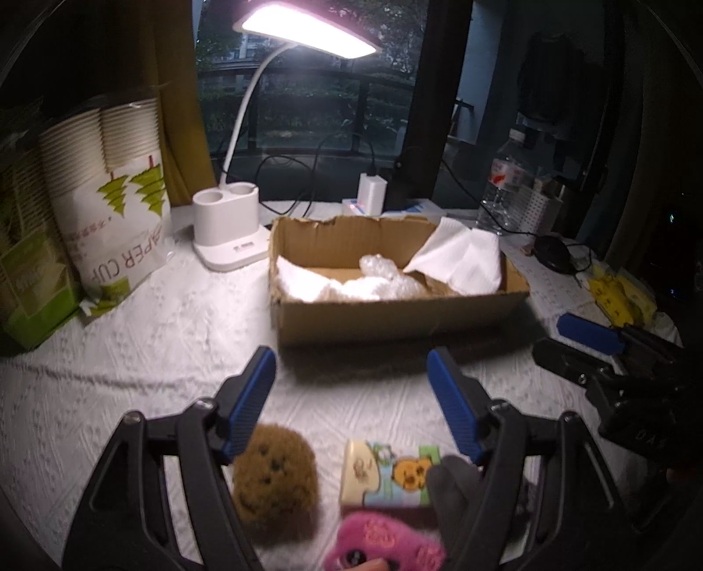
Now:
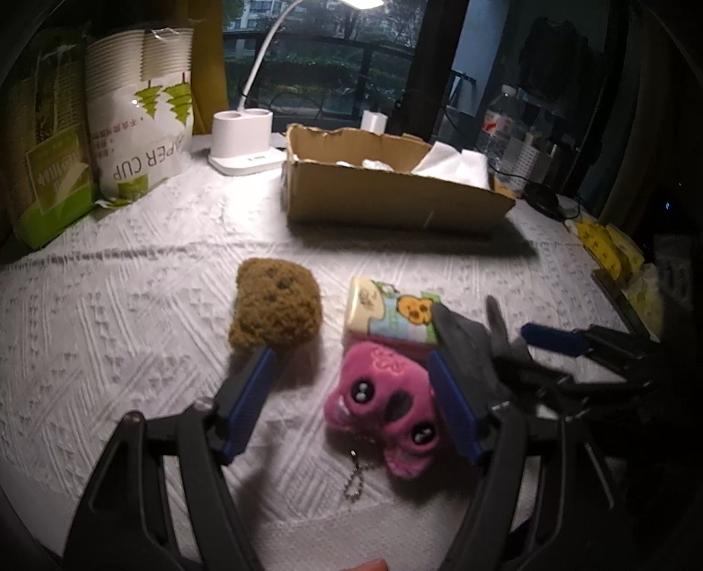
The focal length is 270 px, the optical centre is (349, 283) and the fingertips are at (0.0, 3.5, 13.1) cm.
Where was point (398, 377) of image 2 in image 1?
[389, 548]
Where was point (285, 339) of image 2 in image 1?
[284, 515]
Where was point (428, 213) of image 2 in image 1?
[432, 324]
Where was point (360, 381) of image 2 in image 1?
[354, 550]
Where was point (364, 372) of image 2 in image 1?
[357, 545]
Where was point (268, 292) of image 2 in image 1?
[262, 474]
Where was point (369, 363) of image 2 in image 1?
[362, 536]
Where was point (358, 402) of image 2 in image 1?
[352, 564]
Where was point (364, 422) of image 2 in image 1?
out of view
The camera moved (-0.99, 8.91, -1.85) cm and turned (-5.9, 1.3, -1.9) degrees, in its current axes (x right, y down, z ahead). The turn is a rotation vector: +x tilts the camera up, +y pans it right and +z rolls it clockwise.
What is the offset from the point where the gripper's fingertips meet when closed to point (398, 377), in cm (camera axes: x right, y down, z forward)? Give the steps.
In image 1: (389, 548)
Lens distortion: too large to triangulate
Depth ≈ 12.4 cm
Right of the camera ≈ 2.4 cm
Down from the camera ≈ 4.6 cm
Offset = (right, down, depth) - fingertips = (2.4, 4.6, 12.4) - (0.0, 3.5, 13.1) = (2.4, 1.1, -0.7) cm
Between the fingers? maybe
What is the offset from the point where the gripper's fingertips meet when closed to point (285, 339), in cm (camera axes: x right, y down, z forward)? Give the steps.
In image 1: (284, 515)
Lens distortion: too large to triangulate
Depth ≈ 13.7 cm
Right of the camera ≈ -3.4 cm
Down from the camera ≈ 2.9 cm
Offset = (right, down, depth) - fingertips = (-3.4, 2.9, 13.7) - (0.0, 3.5, 13.1) = (-3.4, -0.6, 0.6) cm
Between the fingers? maybe
